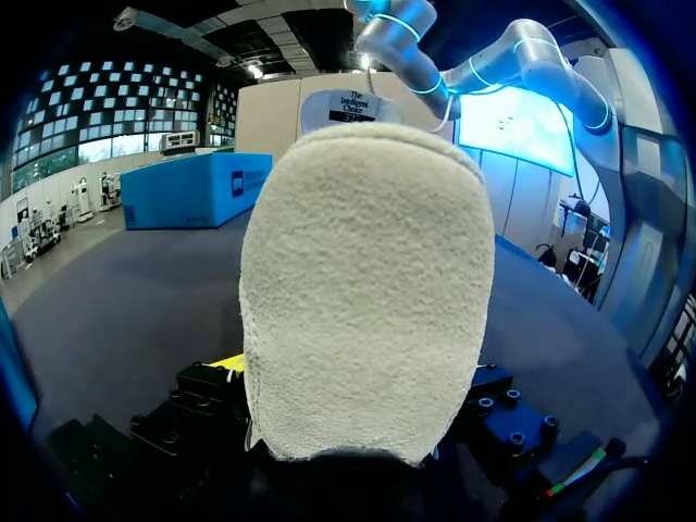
From the lens, the surface at x=539, y=284 is about 26 centimetres away.
The surface at x=220, y=143 sits 471 centimetres from the camera.
The surface at x=502, y=219 appears at a camera distance of 203 centimetres.
The camera is separated from the surface at x=518, y=137 by 123 centimetres.
In camera coordinates, the surface at x=393, y=99 has a depth of 172 centimetres.
The distance from the camera to the surface at x=409, y=101 is 169 centimetres.
Along the camera's viewing axis, the surface at x=497, y=207 is 199 centimetres out.
The vector from the surface at x=502, y=219 to the surface at x=518, y=137 has a length of 100 centimetres.
